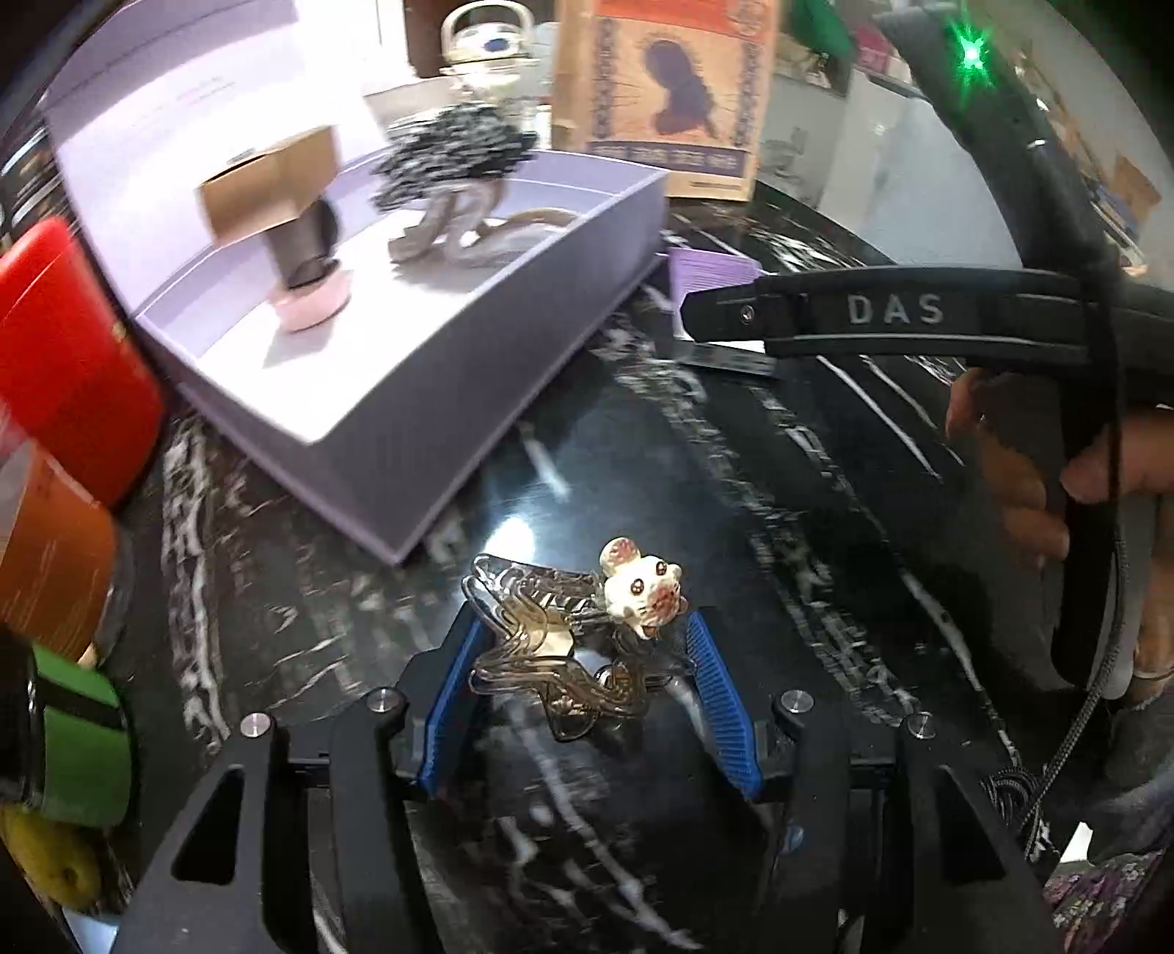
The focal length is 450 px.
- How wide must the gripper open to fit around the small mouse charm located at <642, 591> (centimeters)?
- Roughly 2 centimeters.
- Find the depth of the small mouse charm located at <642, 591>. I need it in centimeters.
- Roughly 10 centimeters.
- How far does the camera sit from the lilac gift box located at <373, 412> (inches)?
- Roughly 4 inches.
